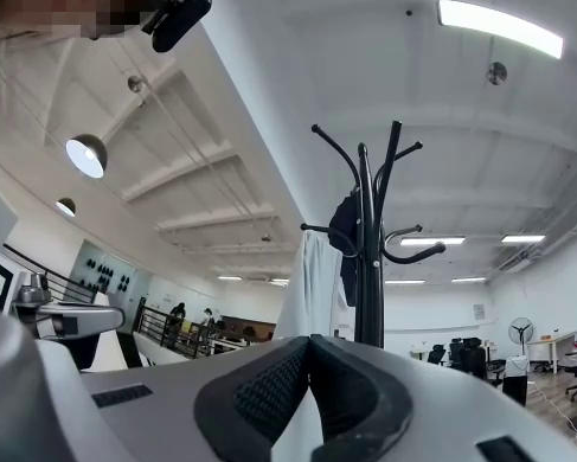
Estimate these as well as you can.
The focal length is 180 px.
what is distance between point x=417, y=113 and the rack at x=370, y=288 2677 millimeters.
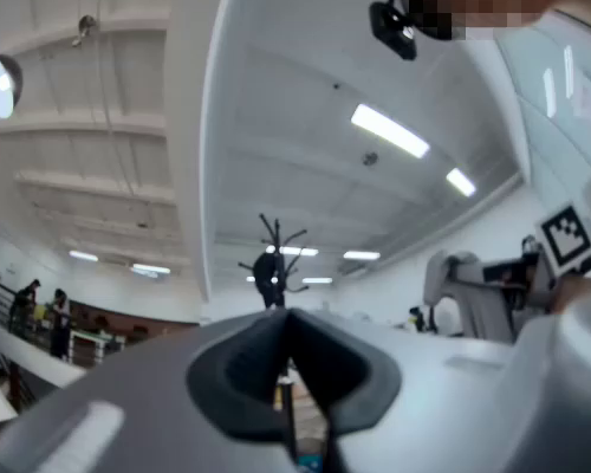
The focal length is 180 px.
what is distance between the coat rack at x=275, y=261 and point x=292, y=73 2289 millimeters.
